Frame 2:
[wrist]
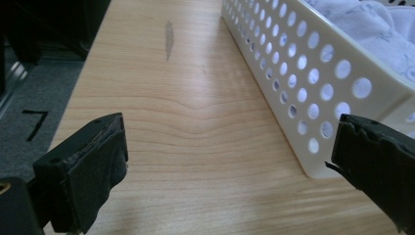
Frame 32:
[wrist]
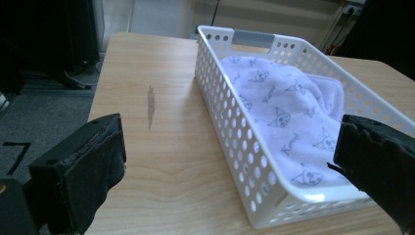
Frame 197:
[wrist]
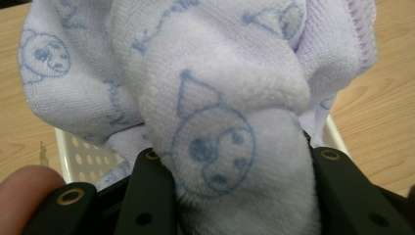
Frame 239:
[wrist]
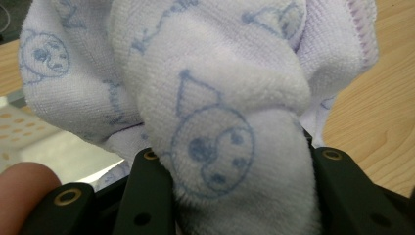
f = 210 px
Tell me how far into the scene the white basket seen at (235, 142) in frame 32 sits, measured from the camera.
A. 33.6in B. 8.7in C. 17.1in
B. 8.7in
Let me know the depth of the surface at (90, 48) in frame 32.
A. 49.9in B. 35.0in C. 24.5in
A. 49.9in
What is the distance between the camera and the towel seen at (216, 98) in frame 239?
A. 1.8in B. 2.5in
B. 2.5in
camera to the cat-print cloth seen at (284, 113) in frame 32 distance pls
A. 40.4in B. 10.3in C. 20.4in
B. 10.3in
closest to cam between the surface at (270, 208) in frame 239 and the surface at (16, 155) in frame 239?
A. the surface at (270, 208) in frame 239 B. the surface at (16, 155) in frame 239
A. the surface at (270, 208) in frame 239
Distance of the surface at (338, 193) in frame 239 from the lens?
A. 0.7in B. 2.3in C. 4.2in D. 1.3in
B. 2.3in
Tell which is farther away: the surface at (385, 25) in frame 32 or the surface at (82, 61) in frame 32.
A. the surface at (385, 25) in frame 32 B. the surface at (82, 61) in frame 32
B. the surface at (82, 61) in frame 32
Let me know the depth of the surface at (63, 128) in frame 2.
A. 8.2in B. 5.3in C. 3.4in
B. 5.3in
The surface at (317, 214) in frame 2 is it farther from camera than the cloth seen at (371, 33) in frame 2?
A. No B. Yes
A. No
